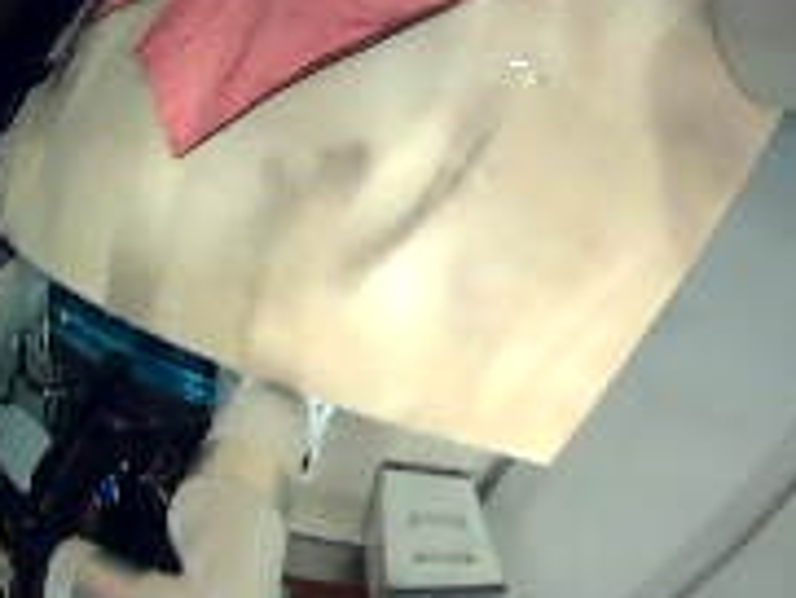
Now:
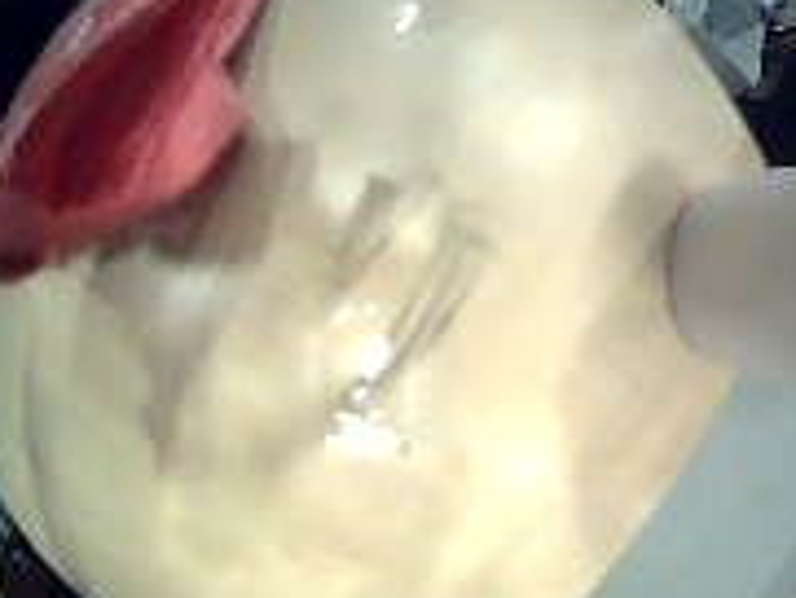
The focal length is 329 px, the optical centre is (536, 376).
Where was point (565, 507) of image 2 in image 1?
[653, 173]
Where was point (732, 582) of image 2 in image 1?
[782, 385]
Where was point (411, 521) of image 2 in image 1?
[540, 140]
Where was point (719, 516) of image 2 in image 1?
[767, 326]
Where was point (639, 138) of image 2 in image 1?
out of view
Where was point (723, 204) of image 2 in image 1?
out of view
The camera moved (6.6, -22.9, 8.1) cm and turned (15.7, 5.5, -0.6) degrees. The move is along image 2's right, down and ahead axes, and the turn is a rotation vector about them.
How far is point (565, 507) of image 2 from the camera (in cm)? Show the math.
Match in image 1: (653, 173)
Lens distortion: too large to triangulate
Depth by eye: about 26.6 cm
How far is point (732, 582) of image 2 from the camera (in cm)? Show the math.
Match in image 1: (782, 385)
Lens distortion: too large to triangulate
Depth by eye: about 54.2 cm
